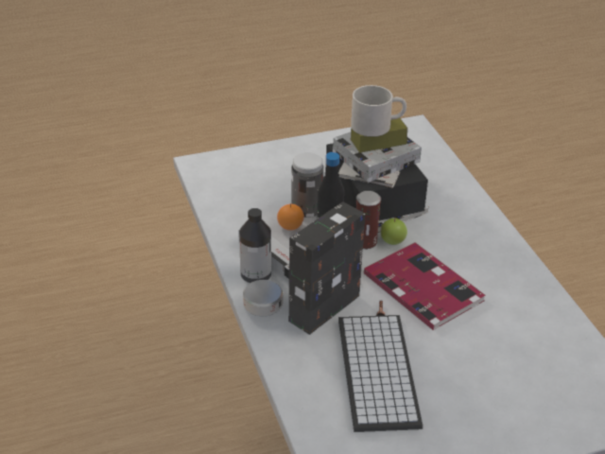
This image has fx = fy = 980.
### Say the depth of the mug located at (373, 110). Answer in feet. A rough figure will do. Format: JSON
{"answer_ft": 7}

### Okay, the spot at pixel (436, 189) versus the can located at (263, 298): which one's closer to the camera? Format: JSON
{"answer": "can located at (263, 298)"}

### Estimate the distance from the camera to the spot at pixel (498, 63). Answer in feet. A rough figure will do. Format: JSON
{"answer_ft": 14}

### How much distance separates the camera from the box located at (325, 267)? Answer in feet. A rough figure will do. Format: JSON
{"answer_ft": 6}

### distance camera the spot at pixel (345, 115)
Answer in feet. A rough figure will do. Format: JSON
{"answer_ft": 13}

### Report the point-to-point distance between the spot at pixel (345, 115) and the bottle located at (255, 248). Answer in feet. A rough figure will do. Format: JSON
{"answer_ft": 7}

### By what amount is the spot at pixel (576, 266) deeper than the bottle located at (255, 248)? Answer in feet. A rough figure will do. Format: JSON
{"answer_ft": 4}

### What's the distance to the spot at pixel (375, 397) from the camera position? Answer in feet. A rough figure will do. Format: JSON
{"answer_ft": 6}

